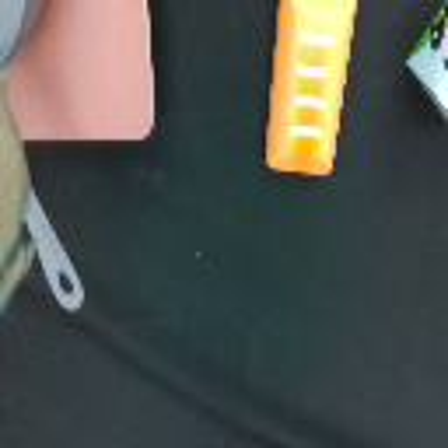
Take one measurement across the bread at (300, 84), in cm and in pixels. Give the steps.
Actual span ~ 4.4 cm
Edges: (274, 82), (341, 88)
Span in pixels = sqrt((341 - 274)**2 + (88 - 82)**2) = 67 px
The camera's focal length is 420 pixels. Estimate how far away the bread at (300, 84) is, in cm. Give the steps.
Depth = focal length * actual span / span in pixels = 420 * 4.4 / 67 = 27.6 cm
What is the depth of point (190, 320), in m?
0.368
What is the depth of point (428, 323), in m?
0.371
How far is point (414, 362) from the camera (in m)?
0.383
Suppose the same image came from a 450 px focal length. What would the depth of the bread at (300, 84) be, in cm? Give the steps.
Depth = focal length * actual span / span in pixels = 450 * 4.4 / 67 = 29.6 cm
